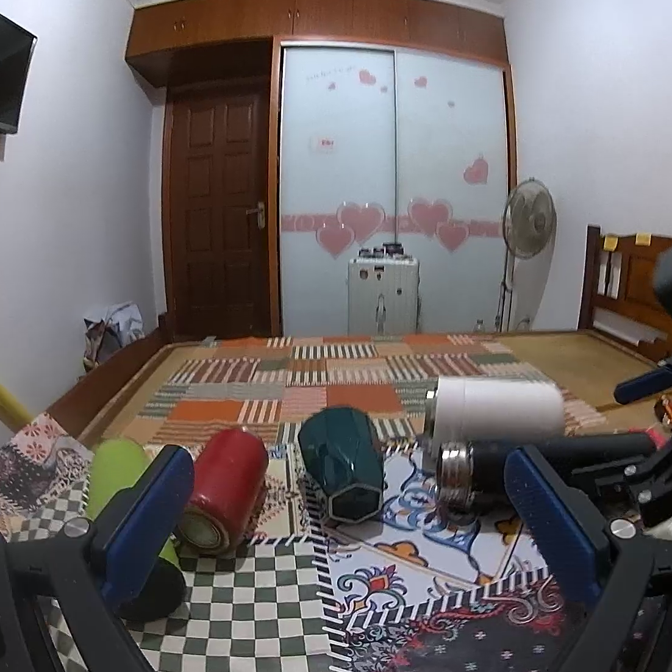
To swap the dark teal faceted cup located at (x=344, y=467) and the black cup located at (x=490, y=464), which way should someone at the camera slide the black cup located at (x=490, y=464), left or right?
left
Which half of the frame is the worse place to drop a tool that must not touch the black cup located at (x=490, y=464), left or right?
right
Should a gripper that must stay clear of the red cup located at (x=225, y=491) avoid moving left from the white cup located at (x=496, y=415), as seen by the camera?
yes
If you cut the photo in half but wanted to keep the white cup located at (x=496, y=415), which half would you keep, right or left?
right
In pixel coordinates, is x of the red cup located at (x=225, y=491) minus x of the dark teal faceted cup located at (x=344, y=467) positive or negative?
negative
